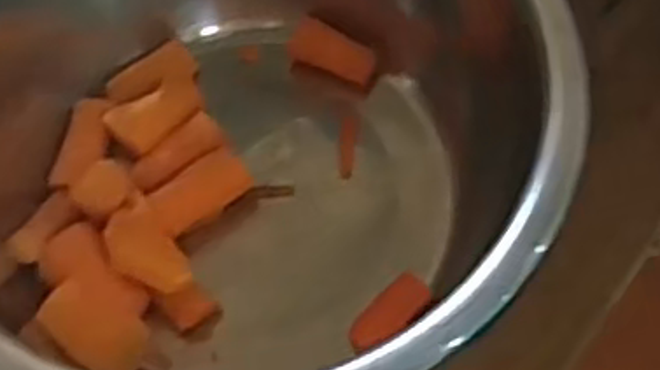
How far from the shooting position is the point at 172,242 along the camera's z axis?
39.6 cm

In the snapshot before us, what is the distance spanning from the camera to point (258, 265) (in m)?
0.418

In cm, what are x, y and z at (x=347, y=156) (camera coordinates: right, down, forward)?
(0.7, -1.2, 43.2)

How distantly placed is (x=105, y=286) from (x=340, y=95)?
129 mm

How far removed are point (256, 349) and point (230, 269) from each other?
1.46 inches

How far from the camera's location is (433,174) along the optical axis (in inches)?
16.64

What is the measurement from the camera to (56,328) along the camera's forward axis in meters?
0.373

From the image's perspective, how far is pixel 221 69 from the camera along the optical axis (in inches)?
17.90

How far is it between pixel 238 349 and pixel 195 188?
0.064m

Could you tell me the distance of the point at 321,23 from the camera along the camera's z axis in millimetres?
458

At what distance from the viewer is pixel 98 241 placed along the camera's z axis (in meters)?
0.395

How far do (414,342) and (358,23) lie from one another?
19.5 cm

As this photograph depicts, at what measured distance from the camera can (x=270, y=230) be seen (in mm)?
424

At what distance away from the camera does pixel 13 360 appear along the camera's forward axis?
29.8 centimetres

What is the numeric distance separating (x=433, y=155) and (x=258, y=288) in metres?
0.089

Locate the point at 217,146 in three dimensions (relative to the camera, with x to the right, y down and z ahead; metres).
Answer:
(-0.045, -0.016, 0.416)

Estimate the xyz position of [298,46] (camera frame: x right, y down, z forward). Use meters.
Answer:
(-0.014, -0.061, 0.456)
